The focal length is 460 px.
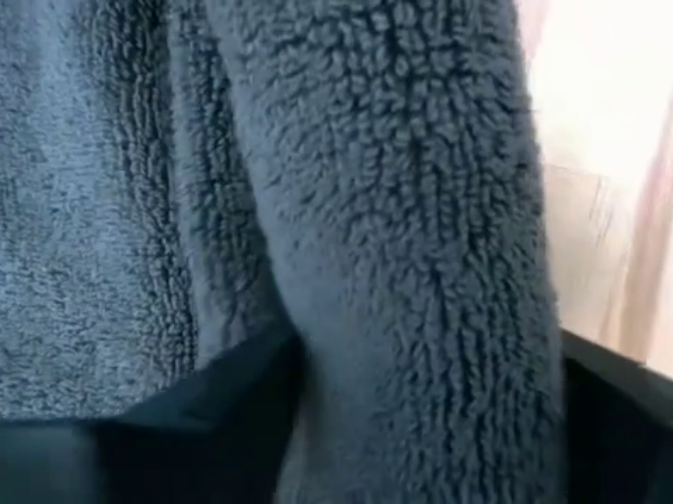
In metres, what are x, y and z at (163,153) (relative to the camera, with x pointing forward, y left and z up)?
(0.125, 0.046, 0.026)

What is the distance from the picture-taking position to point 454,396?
0.07 meters

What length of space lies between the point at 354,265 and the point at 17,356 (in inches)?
5.09

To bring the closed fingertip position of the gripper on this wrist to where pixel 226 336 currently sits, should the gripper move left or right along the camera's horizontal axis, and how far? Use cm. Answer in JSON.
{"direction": "left", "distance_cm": 4.3}

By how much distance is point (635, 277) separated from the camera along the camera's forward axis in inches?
4.71

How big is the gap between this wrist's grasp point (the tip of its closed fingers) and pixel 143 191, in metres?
0.08

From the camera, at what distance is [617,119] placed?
118mm

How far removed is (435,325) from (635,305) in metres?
0.09

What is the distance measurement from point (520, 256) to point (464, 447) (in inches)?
1.18

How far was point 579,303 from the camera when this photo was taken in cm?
12.2

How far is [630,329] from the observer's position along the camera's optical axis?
12.0 cm

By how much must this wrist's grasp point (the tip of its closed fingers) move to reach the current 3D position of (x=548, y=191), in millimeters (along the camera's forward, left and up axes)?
(14, -41, 37)

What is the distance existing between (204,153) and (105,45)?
48 millimetres

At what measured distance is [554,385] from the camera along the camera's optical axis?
0.07 m

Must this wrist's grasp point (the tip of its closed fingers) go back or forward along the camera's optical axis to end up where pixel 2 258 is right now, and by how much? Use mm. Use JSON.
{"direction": "forward", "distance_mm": 37}

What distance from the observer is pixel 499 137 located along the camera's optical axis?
6.5cm

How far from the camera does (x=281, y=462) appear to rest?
3.31 inches

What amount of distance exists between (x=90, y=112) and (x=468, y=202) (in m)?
0.11

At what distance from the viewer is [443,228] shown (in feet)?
0.22

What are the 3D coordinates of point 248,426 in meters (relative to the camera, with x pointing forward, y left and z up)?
(0.066, 0.012, -0.025)

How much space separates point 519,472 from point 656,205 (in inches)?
3.63

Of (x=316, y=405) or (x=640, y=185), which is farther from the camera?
(x=640, y=185)

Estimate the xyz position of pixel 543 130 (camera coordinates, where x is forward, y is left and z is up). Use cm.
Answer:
(12.2, -5.7, 3.4)

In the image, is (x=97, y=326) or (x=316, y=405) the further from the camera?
(x=97, y=326)
